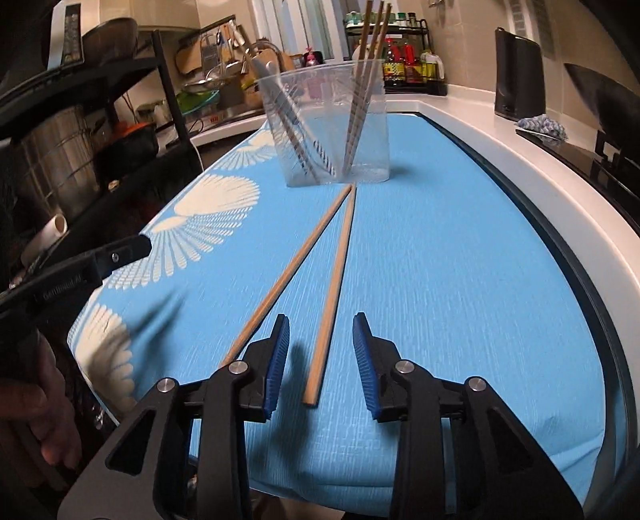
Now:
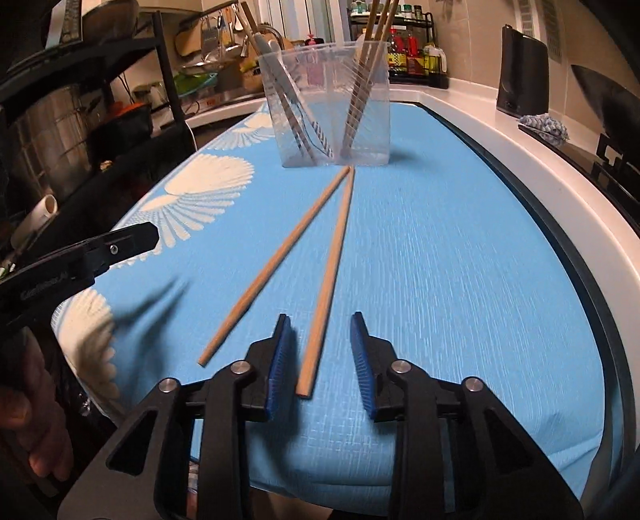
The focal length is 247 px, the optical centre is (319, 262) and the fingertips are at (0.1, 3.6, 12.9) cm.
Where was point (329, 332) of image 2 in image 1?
[333, 344]
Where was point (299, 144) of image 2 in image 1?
[302, 163]
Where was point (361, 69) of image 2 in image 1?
[357, 88]
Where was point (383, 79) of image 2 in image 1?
[380, 92]
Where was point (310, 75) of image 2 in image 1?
[310, 89]
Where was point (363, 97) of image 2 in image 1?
[361, 116]
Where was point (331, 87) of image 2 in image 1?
[330, 103]
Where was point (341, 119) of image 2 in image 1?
[341, 137]
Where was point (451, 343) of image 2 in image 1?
[448, 354]
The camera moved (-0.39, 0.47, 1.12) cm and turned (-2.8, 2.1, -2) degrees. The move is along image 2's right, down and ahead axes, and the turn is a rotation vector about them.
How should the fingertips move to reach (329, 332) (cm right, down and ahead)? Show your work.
Same point in image 1: (333, 344)
Lens distortion: small
With the camera's turn undone = (333, 344) rotated by (2.8, -2.1, 2) degrees = (321, 331)
Shift in x = 321 − 329 = -8 px, too small to triangulate
Estimated depth ≈ 12.8 cm
Right of the camera = (x − centre x) × depth / focal length = (329 − 319) × 12.8 / 247 = 0.5 cm
Down from the camera = (y − centre y) × depth / focal length = (332 − 262) × 12.8 / 247 = 3.6 cm
Offset = (right, down, depth) − fingertips = (0.5, 3.6, 12.8) − (0.1, 3.6, 12.9) = (0.4, 0.0, -0.1) cm
Would the fingertips close on that exact spot? yes
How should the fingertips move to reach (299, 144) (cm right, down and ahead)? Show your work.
Same point in image 1: (302, 163)
Lens distortion: small
With the camera's turn undone = (302, 163) rotated by (2.8, -2.1, 2) degrees = (296, 148)
Shift in y = 148 − 144 = 4 px, too small to triangulate
Estimated depth ≈ 28.0 cm
Right of the camera ≈ -2.5 cm
Down from the camera ≈ -14.6 cm
Offset = (right, down, depth) − fingertips = (-2.5, -14.6, 28.0) − (0.1, 3.6, 12.9) = (-2.6, -18.2, 15.1) cm
Would the fingertips close on that exact spot? no
